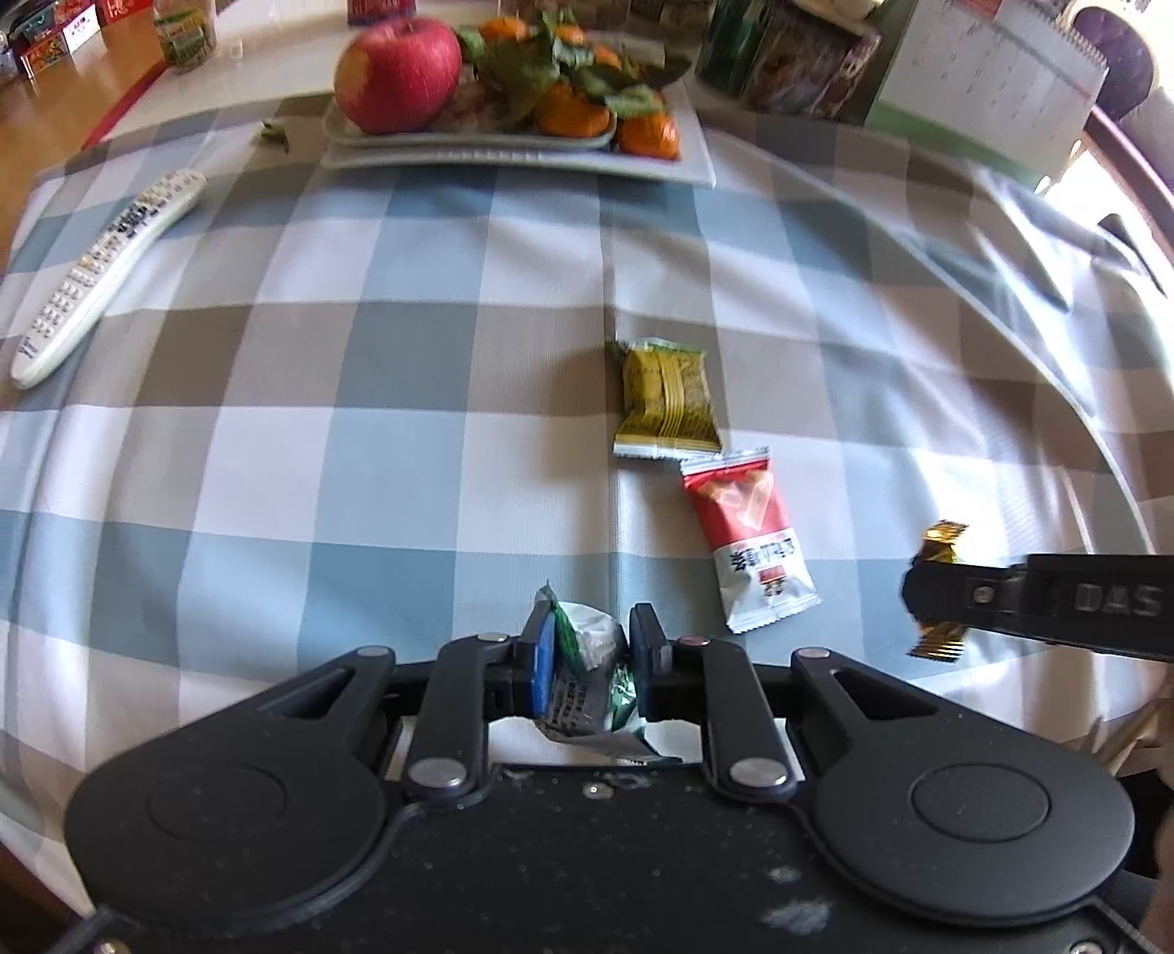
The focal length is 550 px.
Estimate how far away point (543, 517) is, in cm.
23.6
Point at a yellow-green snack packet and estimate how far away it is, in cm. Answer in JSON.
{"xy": [665, 397], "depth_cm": 23.7}
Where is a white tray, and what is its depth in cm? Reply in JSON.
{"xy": [661, 171], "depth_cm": 30.4}
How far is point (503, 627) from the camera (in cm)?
21.7
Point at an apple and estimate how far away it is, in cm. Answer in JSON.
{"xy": [400, 74], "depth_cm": 22.1}
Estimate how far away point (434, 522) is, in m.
0.227
